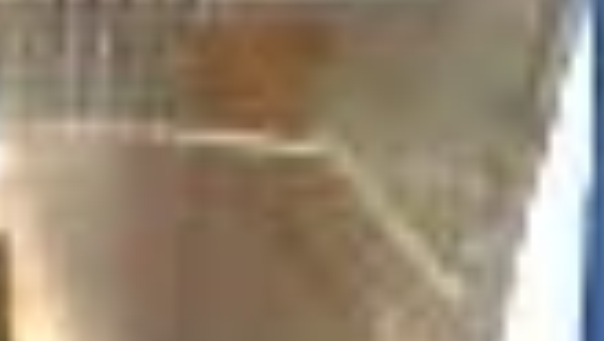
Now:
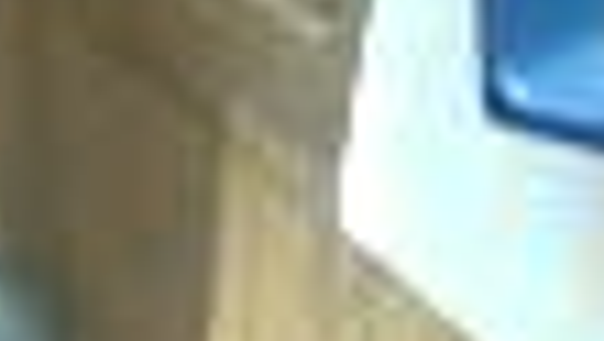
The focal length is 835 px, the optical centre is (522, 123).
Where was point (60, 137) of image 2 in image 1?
[210, 305]
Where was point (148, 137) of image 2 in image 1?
[293, 322]
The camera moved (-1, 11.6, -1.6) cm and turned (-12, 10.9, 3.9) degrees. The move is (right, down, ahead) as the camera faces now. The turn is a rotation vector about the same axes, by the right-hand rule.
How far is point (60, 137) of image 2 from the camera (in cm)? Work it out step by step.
Same point in image 1: (210, 305)
Lens distortion: too large to triangulate
Estimated depth ≈ 277.7 cm
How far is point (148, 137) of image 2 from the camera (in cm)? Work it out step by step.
Same point in image 1: (293, 322)
Lens distortion: too large to triangulate
Estimated depth ≈ 234.7 cm
